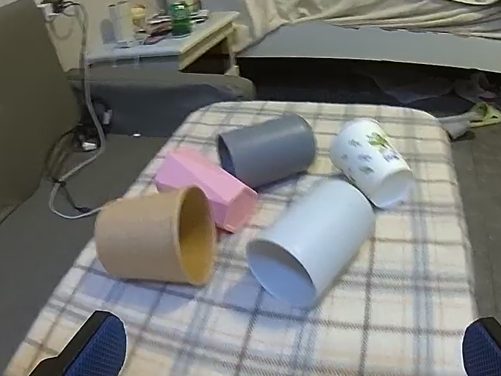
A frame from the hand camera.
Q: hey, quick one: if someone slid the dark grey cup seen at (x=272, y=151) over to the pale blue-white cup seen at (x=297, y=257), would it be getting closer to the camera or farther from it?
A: closer
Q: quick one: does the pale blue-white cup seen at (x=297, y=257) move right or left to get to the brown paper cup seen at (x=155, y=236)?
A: left
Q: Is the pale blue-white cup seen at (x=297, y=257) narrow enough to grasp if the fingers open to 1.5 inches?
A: no
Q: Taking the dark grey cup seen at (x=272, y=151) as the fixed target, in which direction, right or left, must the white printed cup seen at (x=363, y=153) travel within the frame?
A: left
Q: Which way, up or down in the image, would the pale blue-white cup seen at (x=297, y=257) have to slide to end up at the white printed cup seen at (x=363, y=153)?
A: up
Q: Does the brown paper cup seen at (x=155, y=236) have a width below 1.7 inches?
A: no
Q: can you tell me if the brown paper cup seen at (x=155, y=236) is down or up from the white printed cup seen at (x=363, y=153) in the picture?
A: down
